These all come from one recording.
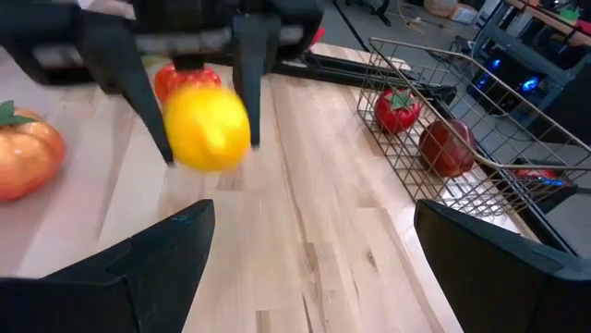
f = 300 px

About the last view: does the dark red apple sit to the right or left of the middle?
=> Right
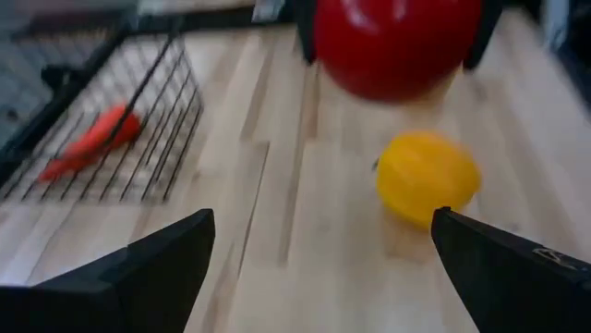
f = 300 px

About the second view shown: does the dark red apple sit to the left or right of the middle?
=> Right
